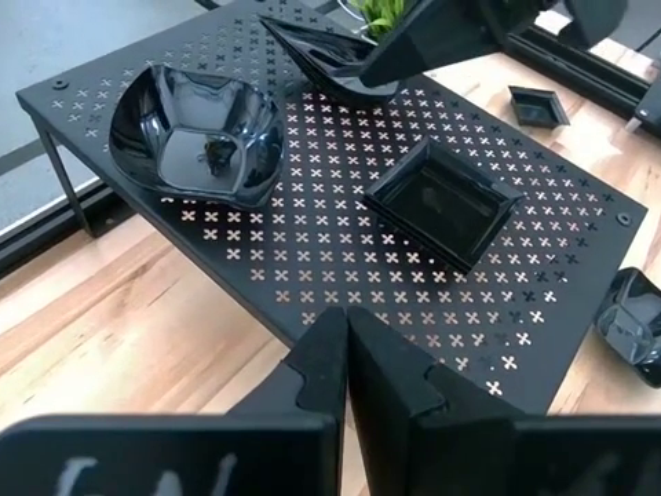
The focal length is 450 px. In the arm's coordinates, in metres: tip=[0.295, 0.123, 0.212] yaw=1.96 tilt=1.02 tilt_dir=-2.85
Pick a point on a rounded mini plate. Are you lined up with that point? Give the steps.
Rounded mini plate: at (197, 127)
Going straight down, the gripper lands at: (273, 493)
Error right in the image ≈ -0.063 m
Error up in the image ≈ 0.155 m
Image right, in the arm's axes = (cos(yaw), sin(yaw)) = (cos(1.96), sin(1.96)) = (-0.379, 0.925)
Image up, in the arm's axes = (-sin(yaw), cos(yaw)) = (-0.925, -0.379)
Move = error right × image right + error up × image up = -0.063 × (-0.379, 0.925) + 0.155 × (-0.925, -0.379) = (-0.119, -0.117) m
New position = tip + move = (0.295, 0.123) + (-0.119, -0.117) = (0.176, 0.006) m
Distance to move = √((-0.119)² + (-0.117)²) = 0.167 m
Lined up (within 0.02 m)? 0.167 ≥ 0.02, so no
